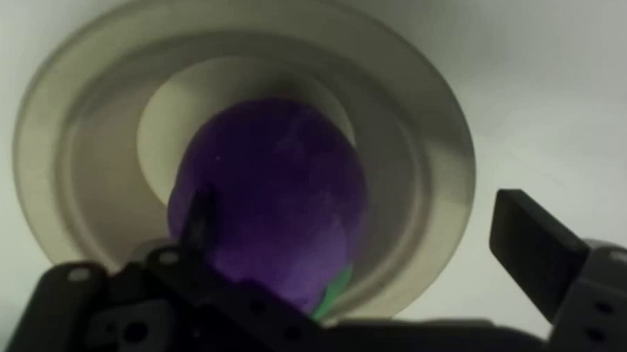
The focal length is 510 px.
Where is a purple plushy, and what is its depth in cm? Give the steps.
Position in the image: (277, 169)
Edges: (184, 153), (359, 232)
Apparent size = √((359 - 184)² + (232 - 153)²) = 192 px
True size ≈ 6.2 cm
Depth = focal length × true size / apparent size = 510 × 6.2 / 192 = 16.5 cm
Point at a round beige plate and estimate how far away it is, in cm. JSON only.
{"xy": [40, 156], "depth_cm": 18.3}
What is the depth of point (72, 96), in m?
0.174
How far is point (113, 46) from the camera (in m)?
0.165
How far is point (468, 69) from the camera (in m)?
0.186
